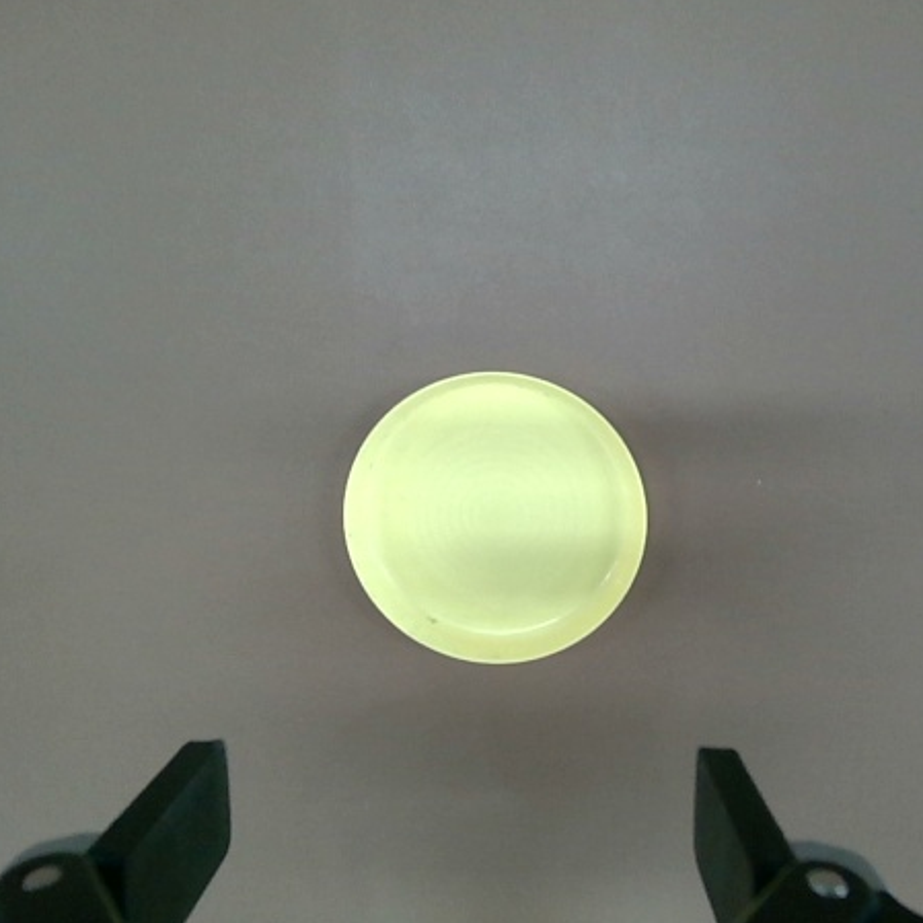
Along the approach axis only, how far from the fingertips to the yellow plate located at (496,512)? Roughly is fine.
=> 13 in or so.
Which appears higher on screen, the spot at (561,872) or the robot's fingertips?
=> In the picture, the robot's fingertips appear higher than the spot at (561,872).
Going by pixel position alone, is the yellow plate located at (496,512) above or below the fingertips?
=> The yellow plate located at (496,512) appears above the fingertips in the frame.
